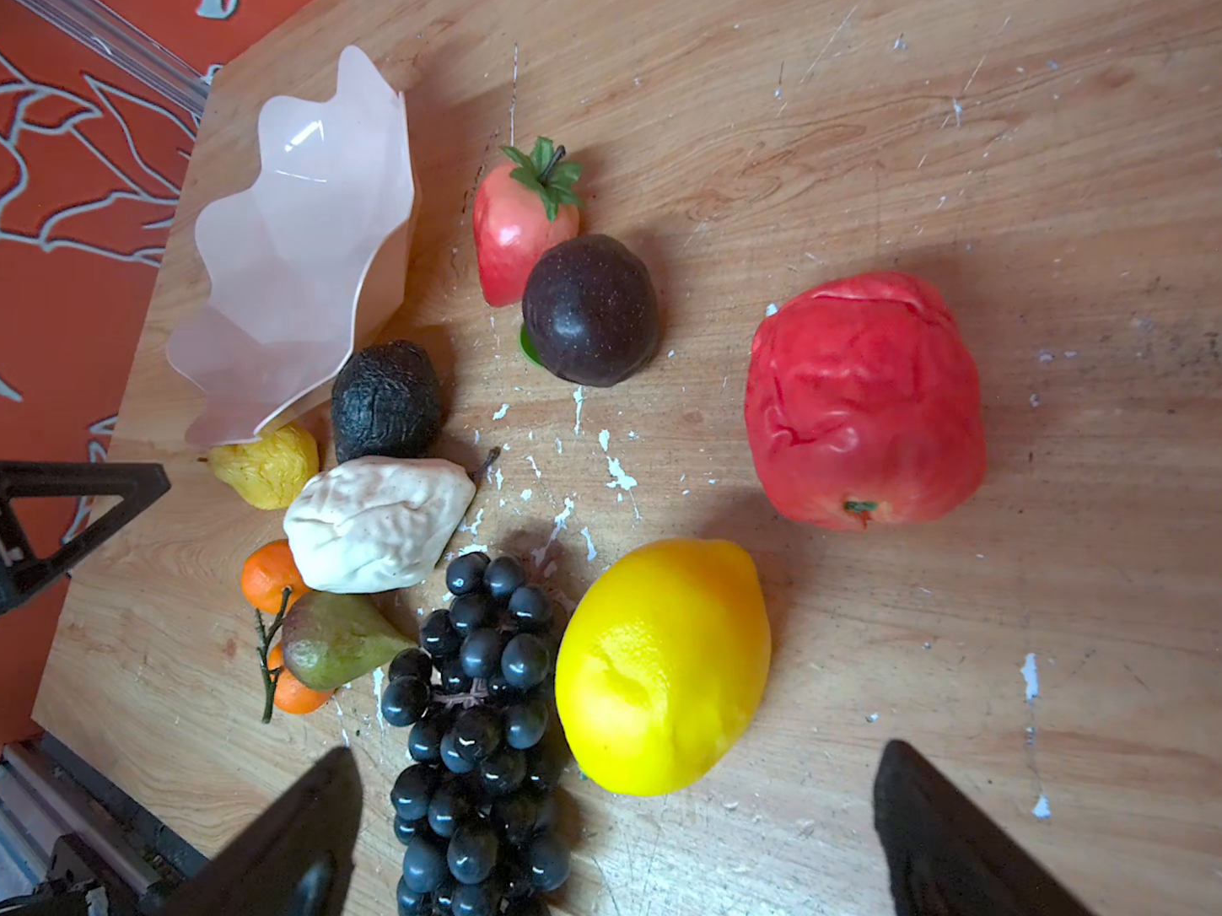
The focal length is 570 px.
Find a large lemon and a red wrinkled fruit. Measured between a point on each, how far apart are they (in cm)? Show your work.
Large lemon: pixel (669, 644), depth ≈ 17.6 cm
Red wrinkled fruit: pixel (860, 385), depth ≈ 15.2 cm
Gap in the image plane ≈ 8.8 cm
Depth gap = 17.6 - 15.2 = 2.4 cm
Distance = √(gap in the image plane² + depth gap²) = √(8.8² + 2.4²) = 9.1 cm
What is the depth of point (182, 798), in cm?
39.6
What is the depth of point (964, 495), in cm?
15.7
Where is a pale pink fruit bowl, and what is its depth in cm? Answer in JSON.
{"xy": [304, 244], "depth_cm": 46.6}
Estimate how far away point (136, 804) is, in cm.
44.8
